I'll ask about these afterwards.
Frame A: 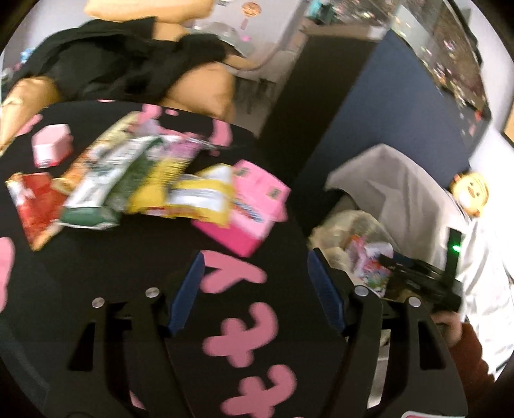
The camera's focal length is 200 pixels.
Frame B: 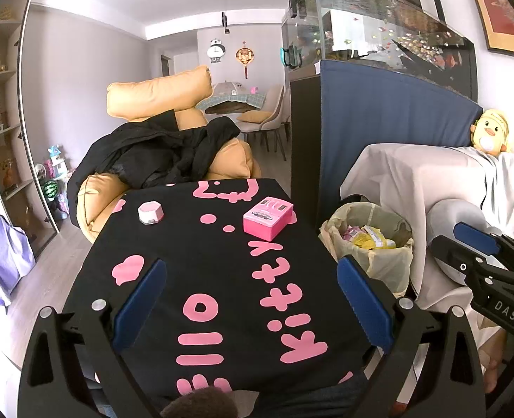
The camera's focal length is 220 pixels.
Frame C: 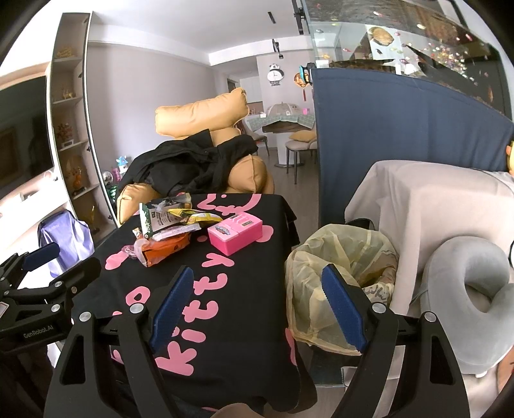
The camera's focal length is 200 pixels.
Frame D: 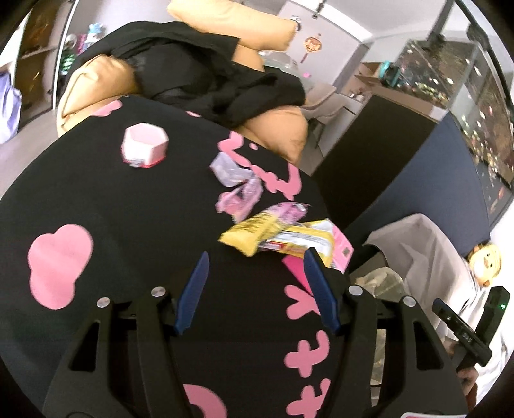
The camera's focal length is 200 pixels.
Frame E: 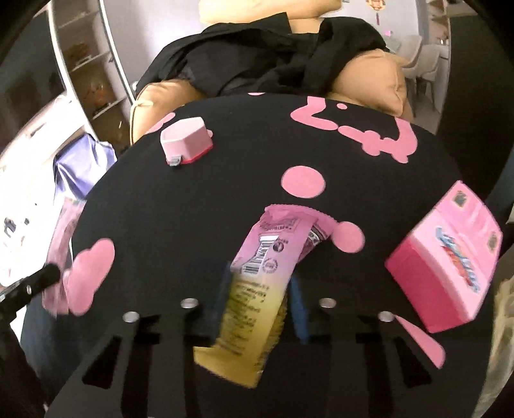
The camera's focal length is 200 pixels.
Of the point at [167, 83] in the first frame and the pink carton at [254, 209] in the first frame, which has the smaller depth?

The pink carton at [254, 209] in the first frame is closer.

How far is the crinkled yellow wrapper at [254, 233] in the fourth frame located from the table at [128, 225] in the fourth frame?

Around 14.1cm.

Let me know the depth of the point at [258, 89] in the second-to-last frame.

That's 49.2cm.

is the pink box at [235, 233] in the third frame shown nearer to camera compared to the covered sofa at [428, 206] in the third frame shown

No.

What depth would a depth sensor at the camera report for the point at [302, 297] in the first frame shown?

The point at [302, 297] in the first frame shown sits about 21.2cm away.

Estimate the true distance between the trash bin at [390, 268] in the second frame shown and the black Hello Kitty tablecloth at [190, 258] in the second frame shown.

42.1cm or so.

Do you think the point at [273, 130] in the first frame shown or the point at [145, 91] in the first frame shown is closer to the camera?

Closer: the point at [145, 91] in the first frame shown

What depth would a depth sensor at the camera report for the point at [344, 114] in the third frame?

That's 45.9cm.

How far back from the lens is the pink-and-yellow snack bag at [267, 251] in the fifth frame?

It's roughly 11.4cm from the lens.

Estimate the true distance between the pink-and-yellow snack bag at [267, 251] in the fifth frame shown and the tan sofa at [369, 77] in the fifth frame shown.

That's roughly 39.7cm.

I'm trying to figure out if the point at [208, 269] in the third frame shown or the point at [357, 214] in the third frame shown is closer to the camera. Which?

Looks like the point at [208, 269] in the third frame shown.

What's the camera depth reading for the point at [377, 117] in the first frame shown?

39.0cm.

